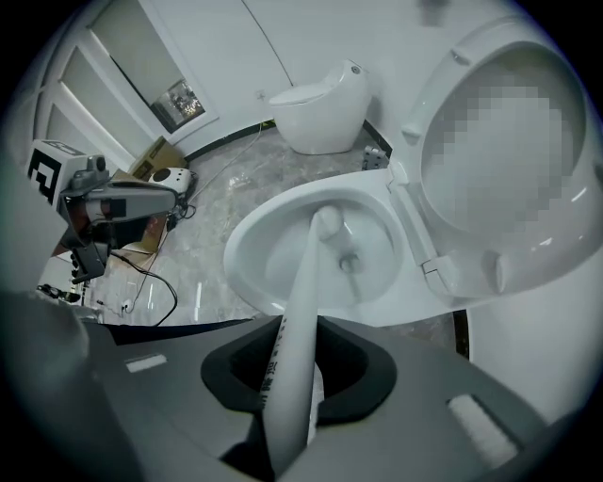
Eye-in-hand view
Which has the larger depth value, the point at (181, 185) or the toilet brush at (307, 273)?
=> The point at (181, 185)
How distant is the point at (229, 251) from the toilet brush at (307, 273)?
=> About 28 cm
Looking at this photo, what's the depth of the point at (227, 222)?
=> About 92 cm
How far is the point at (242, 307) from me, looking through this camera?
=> About 68 cm
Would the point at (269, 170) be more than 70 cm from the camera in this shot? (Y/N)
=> Y
